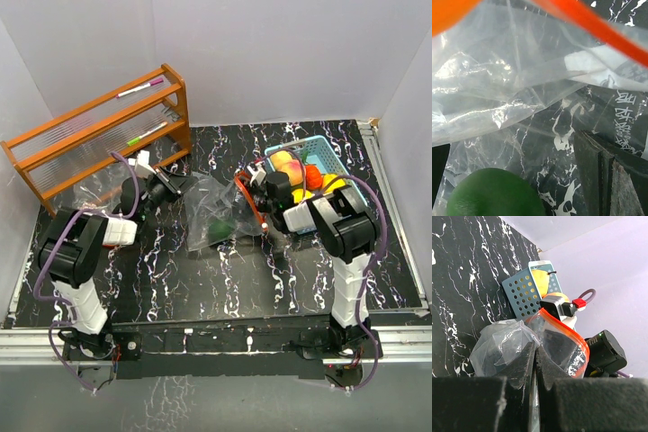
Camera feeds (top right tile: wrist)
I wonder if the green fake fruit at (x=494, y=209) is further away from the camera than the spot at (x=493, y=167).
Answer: no
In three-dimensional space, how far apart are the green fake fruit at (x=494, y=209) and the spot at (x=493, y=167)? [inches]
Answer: ~4.2 in
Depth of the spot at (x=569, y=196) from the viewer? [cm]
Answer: ~15.9 cm
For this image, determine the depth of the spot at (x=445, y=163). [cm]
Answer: ~13.7 cm
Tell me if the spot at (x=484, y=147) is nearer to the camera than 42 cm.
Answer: yes
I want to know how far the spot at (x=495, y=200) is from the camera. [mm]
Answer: ~141 mm
